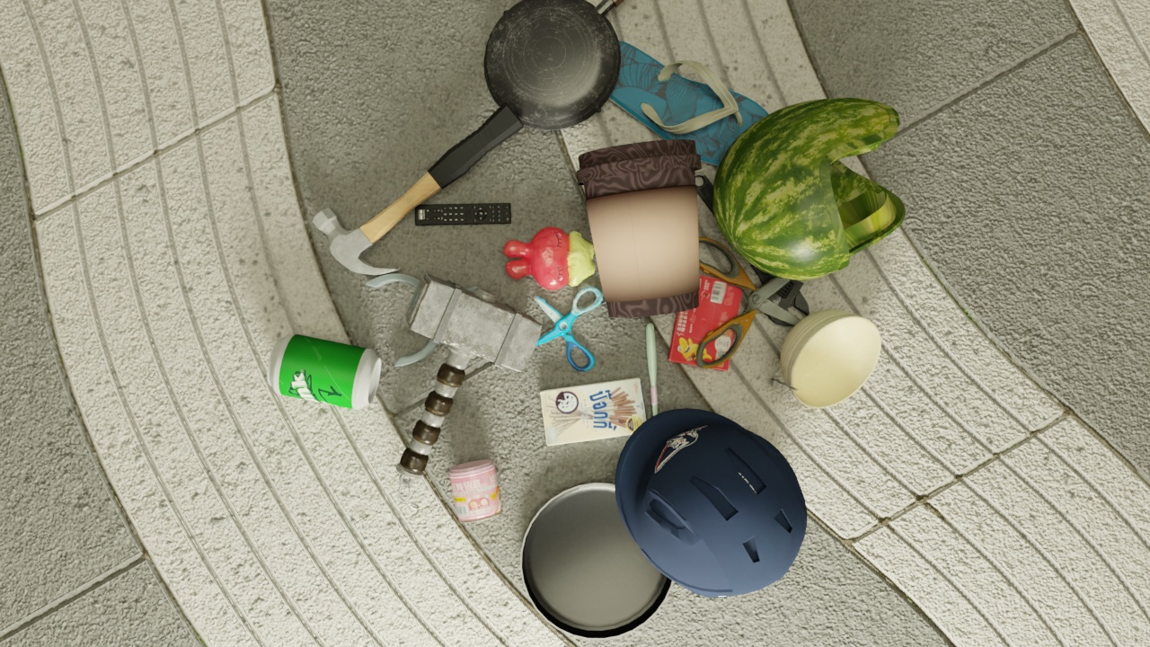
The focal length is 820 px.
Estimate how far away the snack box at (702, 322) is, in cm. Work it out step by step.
Edge pixels: (718, 279), (691, 366)
Actual size ≈ 13.5 cm
Size in pixels = √((718 − 691)² + (366 − 279)²) = 91 px
Depth = focal length × actual size / size in pixels = 820 × 13.5 / 91 = 121.6 cm
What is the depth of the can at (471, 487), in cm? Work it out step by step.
Edge pixels: (470, 461), (479, 520)
Actual size ≈ 8.5 cm
Size in pixels = √((479 − 470)² + (520 − 461)²) = 60 px
Depth = focal length × actual size / size in pixels = 820 × 8.5 / 60 = 116.2 cm
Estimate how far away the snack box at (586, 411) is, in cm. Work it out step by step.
Edge pixels: (542, 420), (645, 406)
Actual size ≈ 15.1 cm
Size in pixels = √((645 − 542)² + (420 − 406)²) = 104 px
Depth = focal length × actual size / size in pixels = 820 × 15.1 / 104 = 119.1 cm
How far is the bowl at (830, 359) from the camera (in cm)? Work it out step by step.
Edge pixels: (779, 357), (879, 357)
Actual size ≈ 14.3 cm
Size in pixels = 879 − 779 = 100 px
Depth = focal length × actual size / size in pixels = 820 × 14.3 / 100 = 117.3 cm
